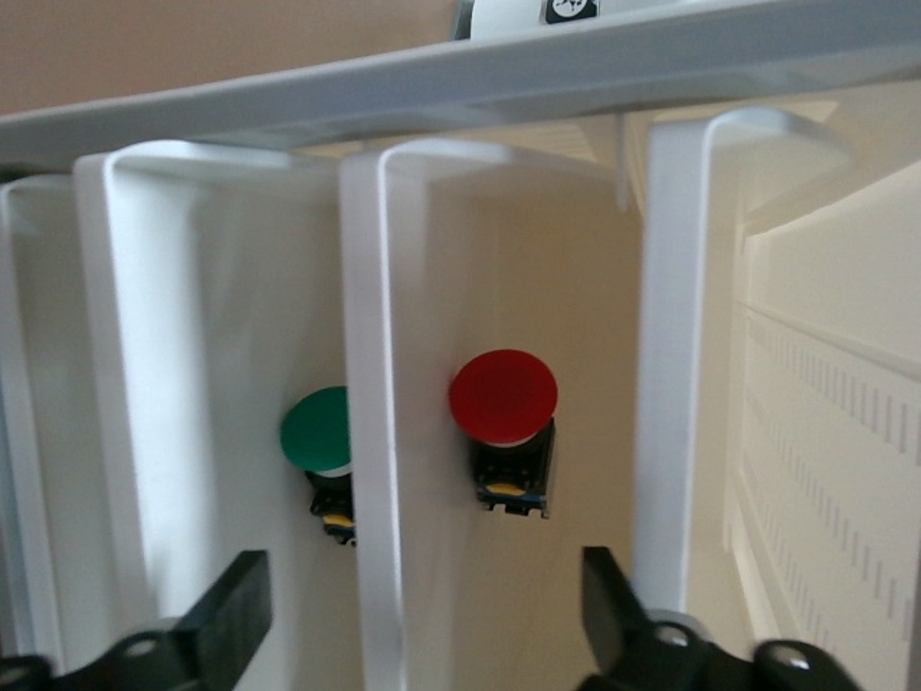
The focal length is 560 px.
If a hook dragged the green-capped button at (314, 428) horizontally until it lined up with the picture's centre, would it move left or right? right
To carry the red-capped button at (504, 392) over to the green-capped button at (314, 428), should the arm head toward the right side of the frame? no
